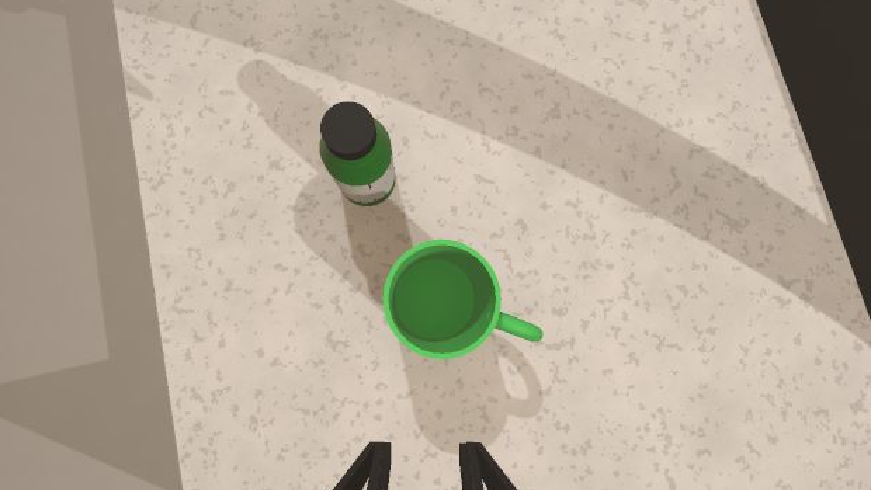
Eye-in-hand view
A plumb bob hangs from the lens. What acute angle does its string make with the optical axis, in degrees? 7
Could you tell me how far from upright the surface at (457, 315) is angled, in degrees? 90
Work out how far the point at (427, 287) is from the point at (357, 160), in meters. 0.123
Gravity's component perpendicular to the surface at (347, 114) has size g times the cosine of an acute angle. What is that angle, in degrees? 0
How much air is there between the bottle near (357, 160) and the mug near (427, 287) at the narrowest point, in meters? 0.051
